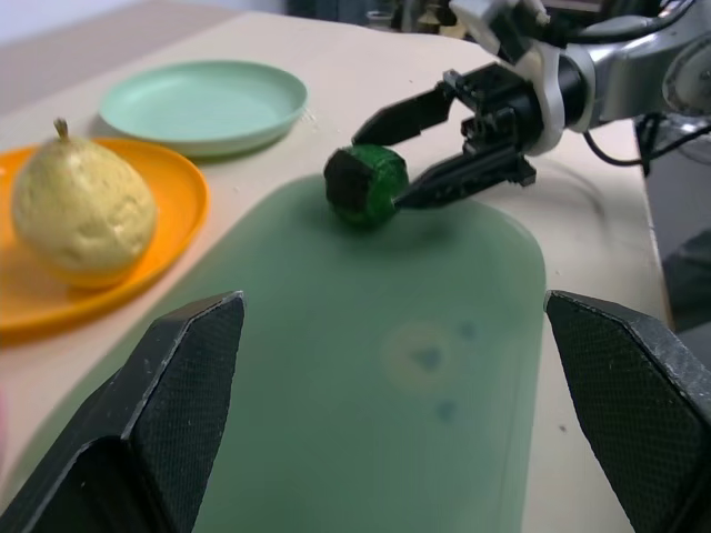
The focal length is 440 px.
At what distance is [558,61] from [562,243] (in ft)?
0.395

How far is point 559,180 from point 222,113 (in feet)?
1.071

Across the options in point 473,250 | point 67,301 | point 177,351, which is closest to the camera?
point 177,351

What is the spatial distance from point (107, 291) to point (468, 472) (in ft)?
0.714

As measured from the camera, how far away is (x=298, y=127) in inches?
17.14

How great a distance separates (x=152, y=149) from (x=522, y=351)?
0.311 meters

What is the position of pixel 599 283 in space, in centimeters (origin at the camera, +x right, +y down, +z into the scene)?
(15.7, 1.0, 28.0)

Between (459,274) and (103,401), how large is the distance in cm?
23.9

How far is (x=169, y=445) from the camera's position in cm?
6.5

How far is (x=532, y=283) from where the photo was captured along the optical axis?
0.901ft

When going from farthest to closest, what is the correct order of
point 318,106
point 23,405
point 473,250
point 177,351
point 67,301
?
point 318,106 → point 473,250 → point 67,301 → point 23,405 → point 177,351

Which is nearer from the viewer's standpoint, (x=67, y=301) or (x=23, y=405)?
(x=23, y=405)

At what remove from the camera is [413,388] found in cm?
21.8

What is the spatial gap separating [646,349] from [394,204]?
0.208m

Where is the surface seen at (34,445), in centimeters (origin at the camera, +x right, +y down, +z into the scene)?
(-14.1, 7.9, 19.1)

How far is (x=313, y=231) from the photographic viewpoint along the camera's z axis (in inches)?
12.07

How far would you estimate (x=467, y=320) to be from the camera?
0.251 m

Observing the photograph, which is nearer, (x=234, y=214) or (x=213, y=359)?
(x=213, y=359)

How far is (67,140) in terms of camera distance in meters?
0.221

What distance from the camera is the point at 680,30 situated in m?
0.269

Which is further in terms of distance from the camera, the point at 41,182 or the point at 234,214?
the point at 234,214

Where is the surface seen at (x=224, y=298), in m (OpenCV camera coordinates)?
(-0.027, 0.006, 0.091)

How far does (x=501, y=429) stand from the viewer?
20.3 centimetres
